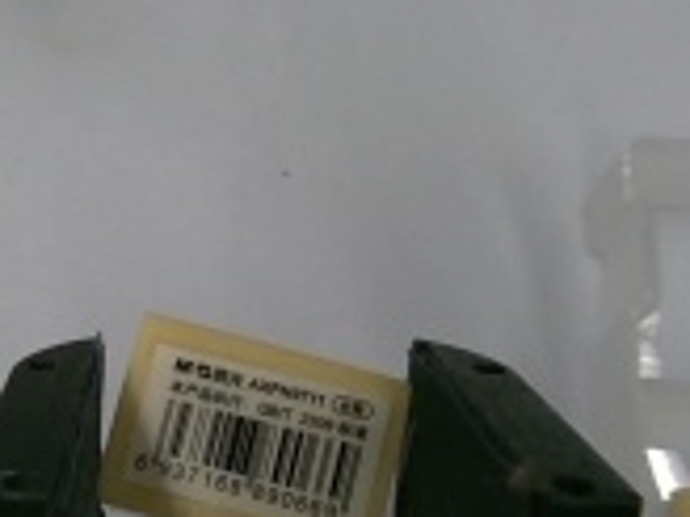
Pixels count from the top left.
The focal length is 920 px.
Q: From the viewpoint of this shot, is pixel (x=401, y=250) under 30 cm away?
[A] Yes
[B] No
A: [A]
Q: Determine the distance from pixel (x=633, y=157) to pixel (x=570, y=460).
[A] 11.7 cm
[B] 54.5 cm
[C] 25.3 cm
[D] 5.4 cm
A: [A]
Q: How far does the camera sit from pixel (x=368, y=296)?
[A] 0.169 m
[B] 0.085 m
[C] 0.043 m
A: [A]
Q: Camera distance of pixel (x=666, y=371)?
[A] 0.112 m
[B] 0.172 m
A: [B]
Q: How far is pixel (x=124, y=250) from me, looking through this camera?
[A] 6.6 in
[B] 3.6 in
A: [A]
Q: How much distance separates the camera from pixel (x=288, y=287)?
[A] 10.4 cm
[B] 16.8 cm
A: [B]
